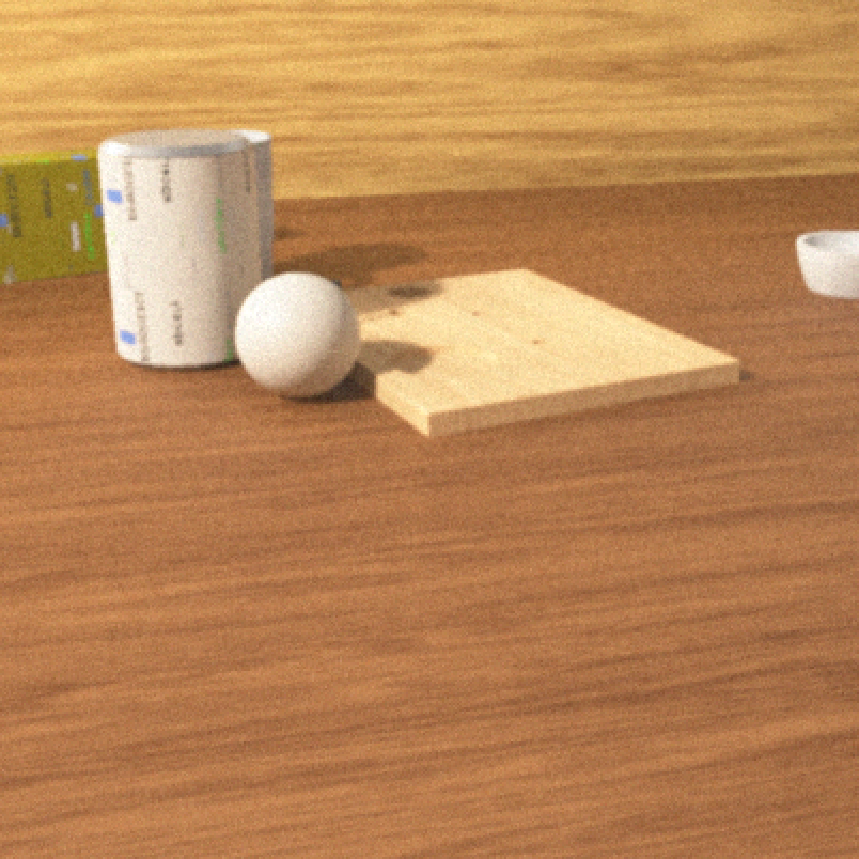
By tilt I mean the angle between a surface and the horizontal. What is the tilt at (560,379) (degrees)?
1°
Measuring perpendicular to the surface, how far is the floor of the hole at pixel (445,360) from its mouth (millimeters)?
5mm
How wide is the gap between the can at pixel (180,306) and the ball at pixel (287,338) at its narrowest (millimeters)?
28mm
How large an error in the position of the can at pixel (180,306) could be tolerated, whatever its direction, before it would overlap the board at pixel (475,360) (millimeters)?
21mm
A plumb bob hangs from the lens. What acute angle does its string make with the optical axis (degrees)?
70°
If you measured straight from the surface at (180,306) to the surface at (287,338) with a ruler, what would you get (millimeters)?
83mm
